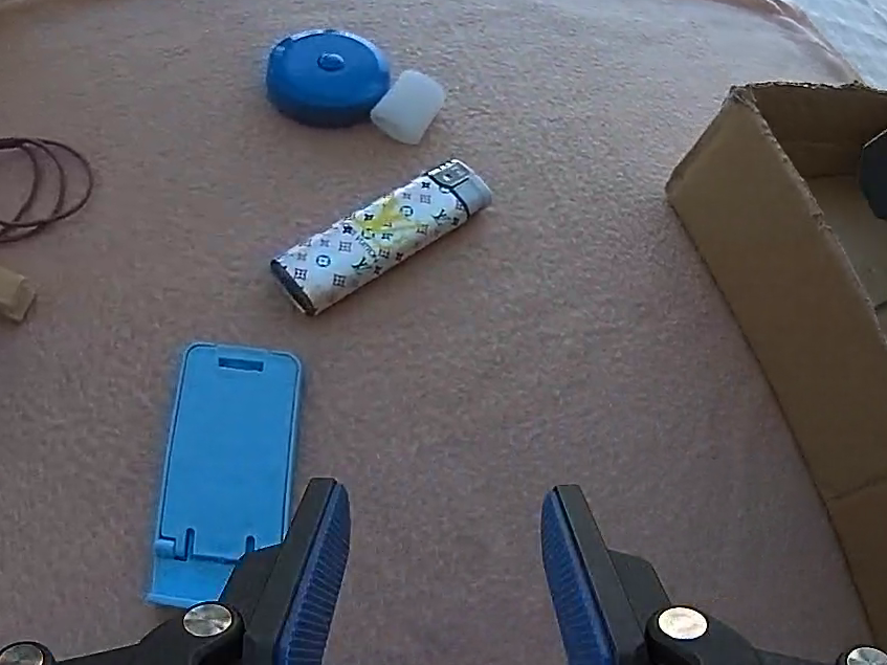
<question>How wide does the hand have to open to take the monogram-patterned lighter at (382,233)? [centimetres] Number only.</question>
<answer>2.2</answer>
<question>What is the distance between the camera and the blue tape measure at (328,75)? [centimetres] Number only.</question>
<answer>23.3</answer>
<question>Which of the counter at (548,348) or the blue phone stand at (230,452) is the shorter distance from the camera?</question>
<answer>blue phone stand</answer>
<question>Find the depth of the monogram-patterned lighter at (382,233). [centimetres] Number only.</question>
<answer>20.7</answer>
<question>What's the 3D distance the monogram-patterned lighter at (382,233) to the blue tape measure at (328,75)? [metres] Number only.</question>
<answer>0.075</answer>
